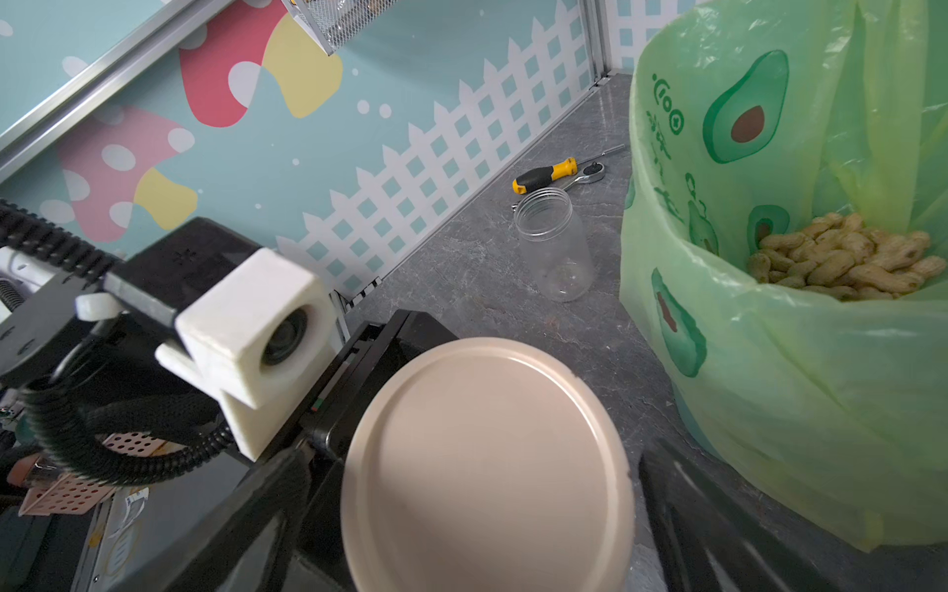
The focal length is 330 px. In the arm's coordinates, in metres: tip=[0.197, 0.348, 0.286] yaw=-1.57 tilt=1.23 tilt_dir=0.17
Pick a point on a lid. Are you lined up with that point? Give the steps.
Lid: at (488, 462)
Going straight down, the gripper lands at: (472, 478)
Offset right in the image: about 0.005 m
Offset up in the image: about 0.004 m
Image right, in the arm's axes = (cos(yaw), sin(yaw)) = (cos(-1.57), sin(-1.57)) = (0.001, -1.000)
Image up, in the arm's axes = (-sin(yaw), cos(yaw)) = (1.000, 0.001)
Move = offset right * image right + offset up * image up = 0.005 * (0.001, -1.000) + 0.004 * (1.000, 0.001) = (0.004, -0.005) m
Goal = tip + move = (0.197, 0.348) + (0.004, -0.005) = (0.201, 0.343) m
Length of the move = sqrt(0.004^2 + (-0.005)^2) = 0.006 m
Lined up (within 0.02 m)? 0.006 < 0.02, so yes
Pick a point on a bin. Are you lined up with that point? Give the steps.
Bin: at (790, 395)
Going straight down, the gripper lands at: (472, 478)
Offset right in the image: about 0.103 m
Offset up in the image: about 0.029 m
Image right, in the arm's axes = (cos(yaw), sin(yaw)) = (cos(-1.57), sin(-1.57)) = (0.001, -1.000)
Image up, in the arm's axes = (-sin(yaw), cos(yaw)) = (1.000, 0.001)
Move = offset right * image right + offset up * image up = 0.103 * (0.001, -1.000) + 0.029 * (1.000, 0.001) = (0.029, -0.103) m
Goal = tip + move = (0.197, 0.348) + (0.029, -0.103) = (0.226, 0.245) m
Length of the move = sqrt(0.029^2 + (-0.103)^2) = 0.107 m
Lined up (within 0.02 m)? 0.107 >= 0.02, so no
